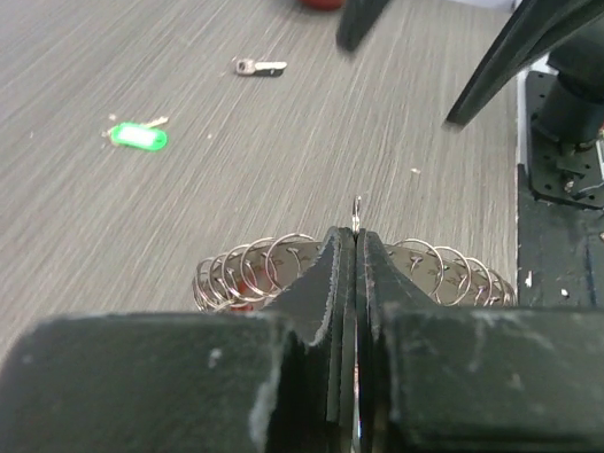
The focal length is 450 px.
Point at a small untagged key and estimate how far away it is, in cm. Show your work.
Location: (247, 68)
Edge pixels: (235, 67), (285, 67)
Span in the image = 285 - 235 = 50 px
Physical span: about 5.3 cm
Distance = focal length * physical span / span in the image = 450 * 5.3 / 50 = 47.7 cm
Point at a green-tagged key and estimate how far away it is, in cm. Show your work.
Location: (132, 135)
Edge pixels: (112, 130), (165, 142)
Span in the image = sqrt((165 - 112)^2 + (142 - 130)^2) = 54 px
Physical span: about 5.0 cm
Distance = focal length * physical span / span in the image = 450 * 5.0 / 54 = 41.7 cm
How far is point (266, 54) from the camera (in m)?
0.511
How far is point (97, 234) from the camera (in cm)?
33.8
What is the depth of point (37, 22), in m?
0.501
